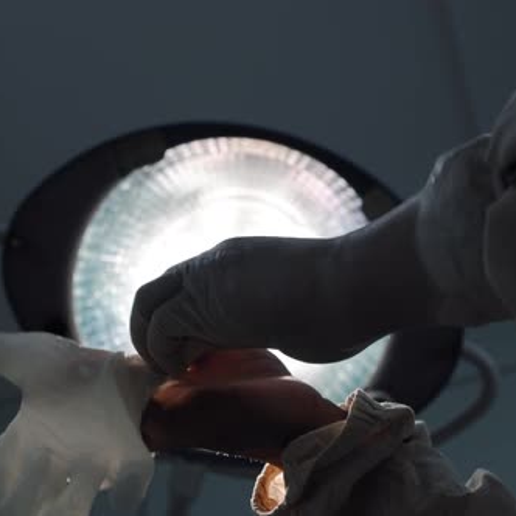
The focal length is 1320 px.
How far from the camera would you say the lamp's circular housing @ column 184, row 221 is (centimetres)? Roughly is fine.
169 centimetres

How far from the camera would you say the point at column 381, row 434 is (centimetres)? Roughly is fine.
154 centimetres

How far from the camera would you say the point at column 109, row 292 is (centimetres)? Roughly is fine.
168 centimetres

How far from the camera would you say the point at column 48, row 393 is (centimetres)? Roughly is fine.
153 centimetres

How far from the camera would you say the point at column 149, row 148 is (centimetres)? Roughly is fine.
164 centimetres

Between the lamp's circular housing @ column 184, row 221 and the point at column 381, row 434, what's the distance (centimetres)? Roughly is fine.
38 centimetres

